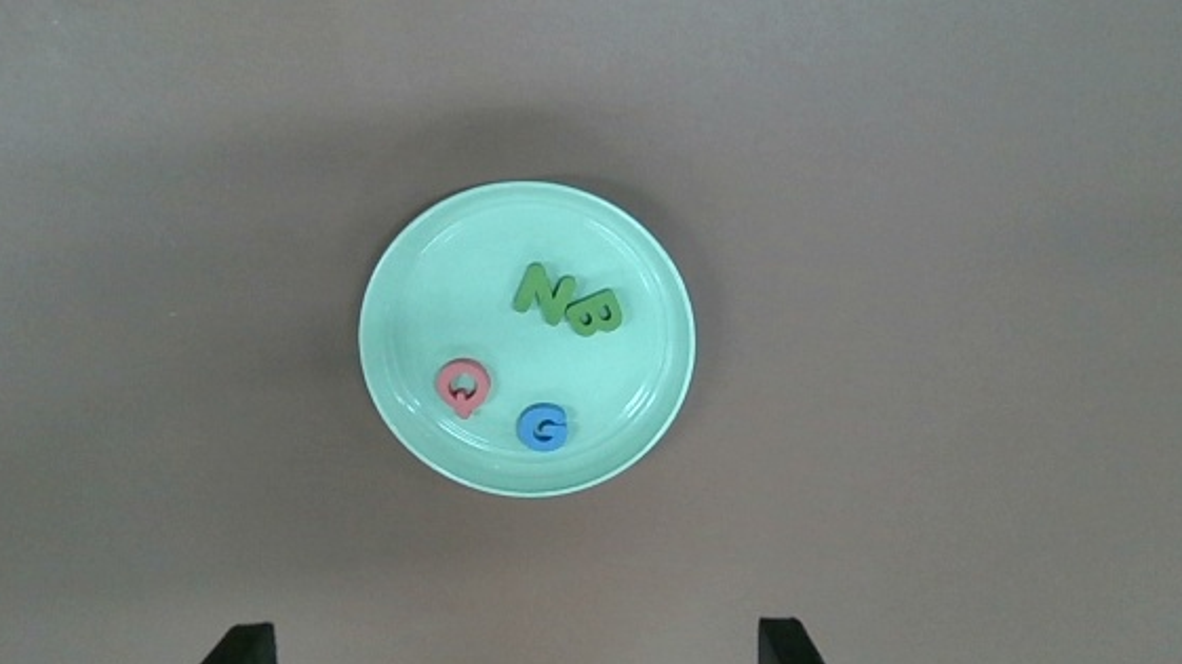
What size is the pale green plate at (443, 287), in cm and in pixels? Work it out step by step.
Physical span ≈ 19.8 cm
Edge pixels: (359, 339), (694, 339)
Span in pixels = 694 - 359 = 335 px
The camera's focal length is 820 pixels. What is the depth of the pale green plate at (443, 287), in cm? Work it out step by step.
Distance from the camera = focal length * physical span / span in pixels = 820 * 19.8 / 335 = 48.5 cm
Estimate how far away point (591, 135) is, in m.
0.466
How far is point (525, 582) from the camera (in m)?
0.566
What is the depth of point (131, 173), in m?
0.474
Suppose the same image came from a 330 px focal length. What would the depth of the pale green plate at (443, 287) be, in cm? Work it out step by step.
Distance from the camera = focal length * physical span / span in pixels = 330 * 19.8 / 335 = 19.5 cm
